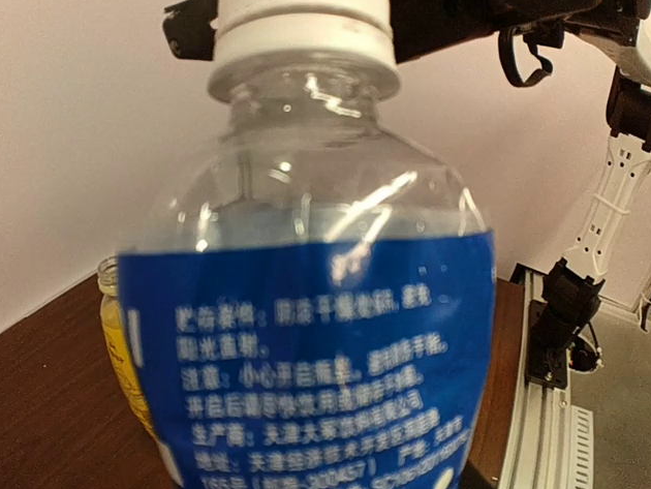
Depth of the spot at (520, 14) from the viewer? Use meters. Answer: 0.083 m
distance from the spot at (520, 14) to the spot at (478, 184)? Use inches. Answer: 23.6 in
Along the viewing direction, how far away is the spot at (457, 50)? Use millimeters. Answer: 536 mm
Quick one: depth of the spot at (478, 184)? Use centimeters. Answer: 63.1 cm
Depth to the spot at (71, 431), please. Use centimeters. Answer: 29.1 cm
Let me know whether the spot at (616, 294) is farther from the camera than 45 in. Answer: no
